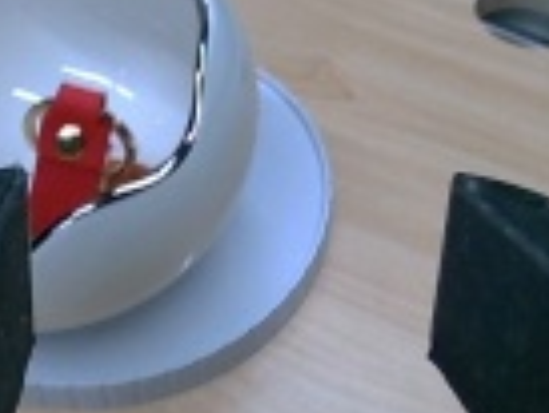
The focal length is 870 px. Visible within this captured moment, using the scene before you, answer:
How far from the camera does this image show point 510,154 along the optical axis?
0.347 meters

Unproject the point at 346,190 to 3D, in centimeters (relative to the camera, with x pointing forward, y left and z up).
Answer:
(33.2, -2.6, 0.6)

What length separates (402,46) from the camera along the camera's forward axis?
1.266 ft

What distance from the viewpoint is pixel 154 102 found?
0.963 ft

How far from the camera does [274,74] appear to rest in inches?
14.71

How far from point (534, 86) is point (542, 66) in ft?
0.045

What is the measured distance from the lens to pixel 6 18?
29.6 cm

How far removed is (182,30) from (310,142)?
8.0 centimetres

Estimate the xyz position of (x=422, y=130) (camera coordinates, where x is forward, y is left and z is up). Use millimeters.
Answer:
(354, -57, 30)

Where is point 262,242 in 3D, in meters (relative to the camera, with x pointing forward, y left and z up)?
(0.298, 0.005, -0.012)

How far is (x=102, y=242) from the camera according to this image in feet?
0.710

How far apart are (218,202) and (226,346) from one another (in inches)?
2.23

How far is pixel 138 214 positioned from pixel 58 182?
0.022 m

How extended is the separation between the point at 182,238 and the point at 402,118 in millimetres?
152

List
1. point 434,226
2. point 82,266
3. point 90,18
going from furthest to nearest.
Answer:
point 434,226 → point 90,18 → point 82,266

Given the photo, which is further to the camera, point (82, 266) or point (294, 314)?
point (294, 314)

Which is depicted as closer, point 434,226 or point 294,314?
point 294,314

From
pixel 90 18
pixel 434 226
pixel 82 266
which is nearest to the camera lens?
pixel 82 266

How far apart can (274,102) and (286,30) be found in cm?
6.3

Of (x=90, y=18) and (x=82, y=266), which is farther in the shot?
(x=90, y=18)

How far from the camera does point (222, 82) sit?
230mm

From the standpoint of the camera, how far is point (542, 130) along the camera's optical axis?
1.166 ft

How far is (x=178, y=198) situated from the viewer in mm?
223
